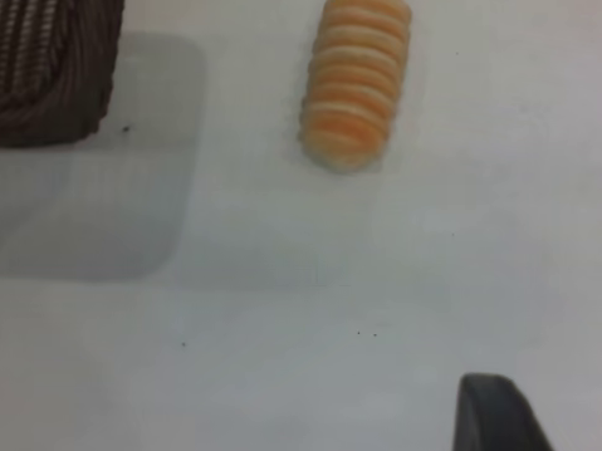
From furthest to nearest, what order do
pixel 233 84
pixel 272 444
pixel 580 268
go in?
pixel 233 84
pixel 580 268
pixel 272 444

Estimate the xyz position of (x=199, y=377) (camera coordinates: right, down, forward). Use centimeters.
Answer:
(-6.0, 9.0, 44.7)

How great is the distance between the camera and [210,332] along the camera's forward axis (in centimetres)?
46.0

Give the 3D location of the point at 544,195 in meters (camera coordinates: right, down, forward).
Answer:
(0.152, -0.019, 0.489)

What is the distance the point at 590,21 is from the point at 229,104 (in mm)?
259

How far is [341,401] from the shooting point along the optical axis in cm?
43.5

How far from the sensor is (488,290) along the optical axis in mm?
462

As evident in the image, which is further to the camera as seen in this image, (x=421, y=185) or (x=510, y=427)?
(x=421, y=185)

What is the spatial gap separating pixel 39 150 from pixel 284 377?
24.2 centimetres

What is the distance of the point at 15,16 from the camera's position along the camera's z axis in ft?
1.695

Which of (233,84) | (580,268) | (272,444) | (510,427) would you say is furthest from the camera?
(233,84)

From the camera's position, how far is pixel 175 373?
0.449 meters

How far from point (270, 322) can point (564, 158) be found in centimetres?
21.6

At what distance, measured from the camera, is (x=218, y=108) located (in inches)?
21.27

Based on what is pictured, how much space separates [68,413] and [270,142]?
219 millimetres

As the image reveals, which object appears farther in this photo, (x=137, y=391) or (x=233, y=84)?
(x=233, y=84)

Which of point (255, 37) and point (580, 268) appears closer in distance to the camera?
point (580, 268)

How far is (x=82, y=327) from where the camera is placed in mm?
467

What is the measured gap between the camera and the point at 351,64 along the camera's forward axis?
0.502 meters

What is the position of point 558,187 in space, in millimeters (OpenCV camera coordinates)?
(161, -24, 491)

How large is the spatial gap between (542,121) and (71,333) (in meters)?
0.333

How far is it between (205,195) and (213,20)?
0.153 m

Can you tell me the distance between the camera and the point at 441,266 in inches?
18.53
